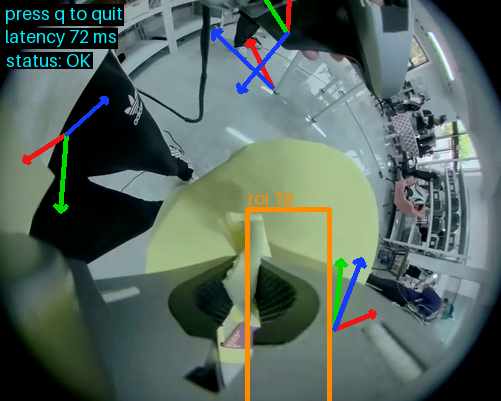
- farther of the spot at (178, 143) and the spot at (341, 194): spot at (178, 143)
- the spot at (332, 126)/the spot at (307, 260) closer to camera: spot at (307, 260)
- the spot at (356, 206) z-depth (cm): 20.4
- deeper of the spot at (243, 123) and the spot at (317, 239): spot at (243, 123)
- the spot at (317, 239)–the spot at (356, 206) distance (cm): 13.0
